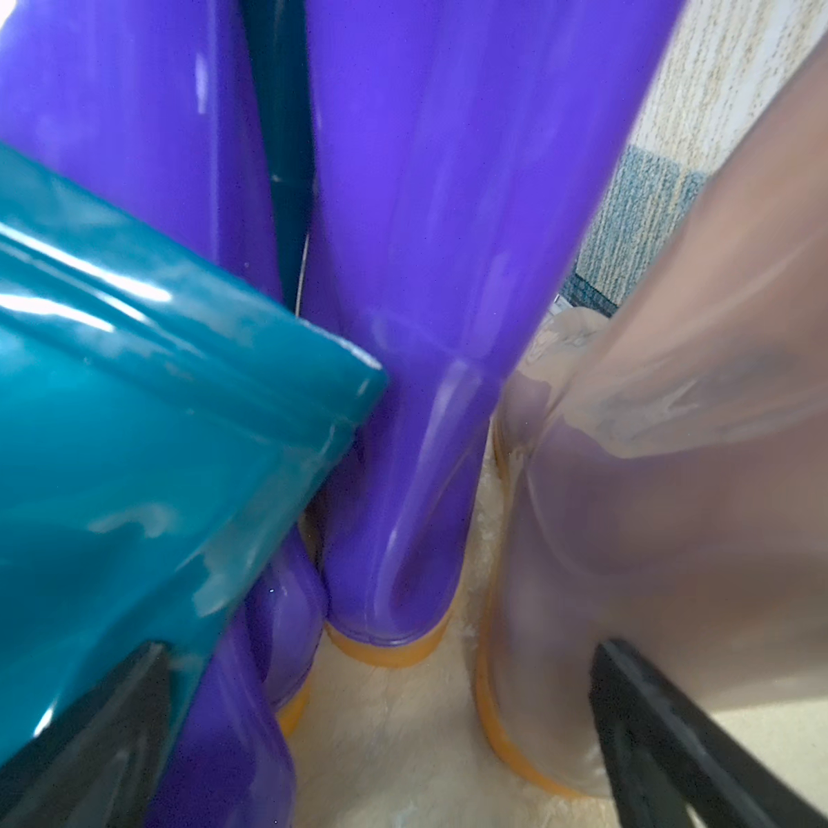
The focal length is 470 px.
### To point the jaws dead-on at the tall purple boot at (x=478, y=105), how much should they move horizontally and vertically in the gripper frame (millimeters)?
right: 14 millimeters, then up: 95 millimeters

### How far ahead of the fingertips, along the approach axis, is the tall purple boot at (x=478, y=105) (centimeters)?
2.0 centimeters

